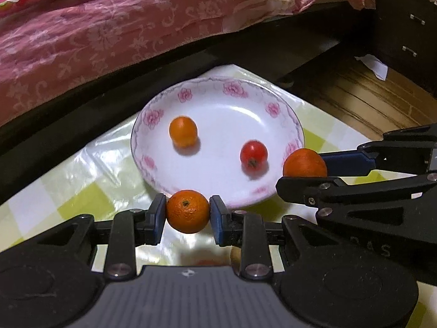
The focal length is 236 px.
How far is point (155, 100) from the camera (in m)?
0.28
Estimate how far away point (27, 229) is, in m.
0.21
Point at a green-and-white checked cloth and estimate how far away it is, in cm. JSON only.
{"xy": [72, 179], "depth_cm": 25.2}
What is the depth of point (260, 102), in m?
0.28
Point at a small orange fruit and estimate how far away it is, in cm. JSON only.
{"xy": [183, 131], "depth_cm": 25.3}
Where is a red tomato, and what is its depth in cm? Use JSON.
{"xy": [254, 153], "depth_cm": 22.3}
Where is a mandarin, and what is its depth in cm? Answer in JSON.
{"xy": [187, 212], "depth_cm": 13.8}
